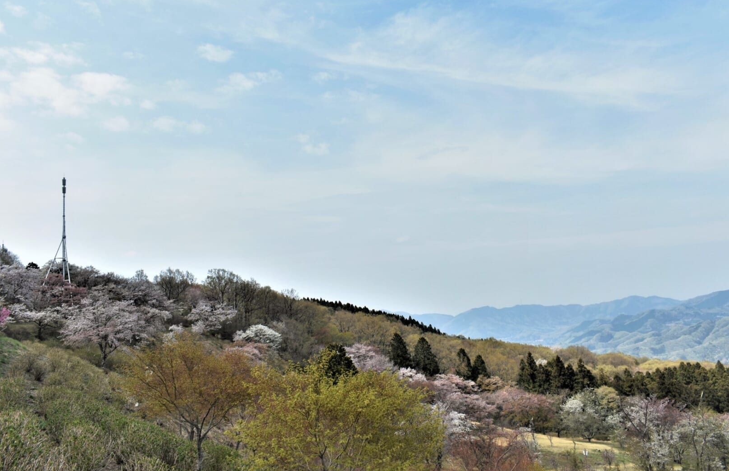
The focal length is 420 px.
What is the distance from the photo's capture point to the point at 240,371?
68.5ft

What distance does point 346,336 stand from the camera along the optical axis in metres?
63.9

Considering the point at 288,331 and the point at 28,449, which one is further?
the point at 288,331

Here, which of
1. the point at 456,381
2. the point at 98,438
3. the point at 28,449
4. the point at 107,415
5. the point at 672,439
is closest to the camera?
the point at 28,449

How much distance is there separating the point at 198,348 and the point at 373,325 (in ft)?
179

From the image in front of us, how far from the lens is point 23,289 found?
38441 millimetres

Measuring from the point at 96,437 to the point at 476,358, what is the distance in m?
57.3

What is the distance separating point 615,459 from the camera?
3961 cm

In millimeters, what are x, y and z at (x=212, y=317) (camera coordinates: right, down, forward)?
(-18398, 9995, 50453)

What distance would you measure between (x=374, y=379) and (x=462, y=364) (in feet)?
150

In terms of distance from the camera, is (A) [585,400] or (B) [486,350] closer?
(A) [585,400]

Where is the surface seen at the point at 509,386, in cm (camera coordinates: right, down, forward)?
(2019, 2101, 5759)

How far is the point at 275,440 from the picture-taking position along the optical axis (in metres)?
15.6

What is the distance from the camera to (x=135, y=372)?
62.3 ft

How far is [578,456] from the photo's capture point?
3943 centimetres

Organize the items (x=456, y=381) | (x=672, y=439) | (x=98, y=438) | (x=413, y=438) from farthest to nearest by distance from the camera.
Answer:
(x=456, y=381) > (x=672, y=439) > (x=413, y=438) > (x=98, y=438)

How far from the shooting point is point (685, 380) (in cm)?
6306

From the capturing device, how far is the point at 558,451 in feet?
139

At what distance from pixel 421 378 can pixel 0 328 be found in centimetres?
3681

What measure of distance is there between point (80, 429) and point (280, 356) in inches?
1622

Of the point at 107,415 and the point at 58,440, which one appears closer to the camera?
the point at 58,440

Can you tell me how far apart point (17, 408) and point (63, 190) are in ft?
133

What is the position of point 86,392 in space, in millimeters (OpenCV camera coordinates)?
(-13030, 7403, 19486)
